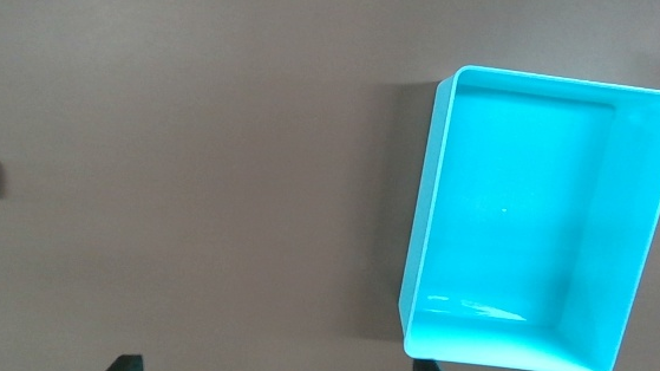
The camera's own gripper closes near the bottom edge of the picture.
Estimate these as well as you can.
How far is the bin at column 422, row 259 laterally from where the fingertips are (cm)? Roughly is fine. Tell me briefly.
Best guess: 13cm to the right.
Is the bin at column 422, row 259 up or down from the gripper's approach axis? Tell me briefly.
It's down in the gripper's frame.
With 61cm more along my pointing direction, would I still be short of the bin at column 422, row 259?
No.
